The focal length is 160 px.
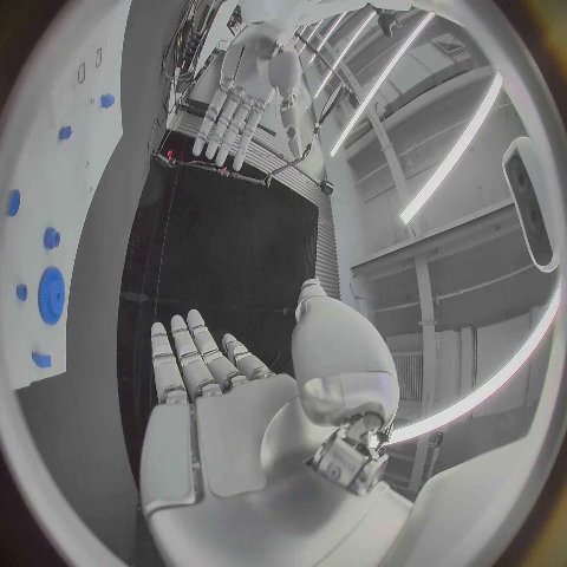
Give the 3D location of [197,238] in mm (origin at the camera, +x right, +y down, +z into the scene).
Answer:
(-467, -209, 838)

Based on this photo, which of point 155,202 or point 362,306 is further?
point 362,306

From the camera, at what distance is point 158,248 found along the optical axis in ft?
2.407

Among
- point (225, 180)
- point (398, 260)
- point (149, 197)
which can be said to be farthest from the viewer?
point (398, 260)

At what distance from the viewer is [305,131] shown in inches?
80.01

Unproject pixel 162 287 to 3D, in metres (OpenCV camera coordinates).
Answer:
(-0.631, 0.020, 0.729)

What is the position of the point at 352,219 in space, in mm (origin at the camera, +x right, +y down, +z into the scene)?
(1195, -828, 2328)

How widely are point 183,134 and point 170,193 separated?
300mm

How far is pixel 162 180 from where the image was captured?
0.719 meters

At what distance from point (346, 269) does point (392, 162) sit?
4.970ft

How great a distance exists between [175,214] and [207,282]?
1.239 feet

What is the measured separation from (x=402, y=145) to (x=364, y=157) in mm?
797

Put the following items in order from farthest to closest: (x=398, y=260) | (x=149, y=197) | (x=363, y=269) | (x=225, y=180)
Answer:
(x=363, y=269) > (x=398, y=260) > (x=225, y=180) > (x=149, y=197)

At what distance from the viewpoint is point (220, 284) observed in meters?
0.890

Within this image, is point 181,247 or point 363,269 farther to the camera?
point 363,269

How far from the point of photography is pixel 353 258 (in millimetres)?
2186

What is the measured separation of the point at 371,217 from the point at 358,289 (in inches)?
46.80

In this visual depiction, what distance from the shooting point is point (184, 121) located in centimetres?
73.3

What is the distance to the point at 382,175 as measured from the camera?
2.270 metres

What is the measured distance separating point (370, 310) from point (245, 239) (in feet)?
7.192

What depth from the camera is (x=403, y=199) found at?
5.398 feet

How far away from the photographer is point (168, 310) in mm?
740
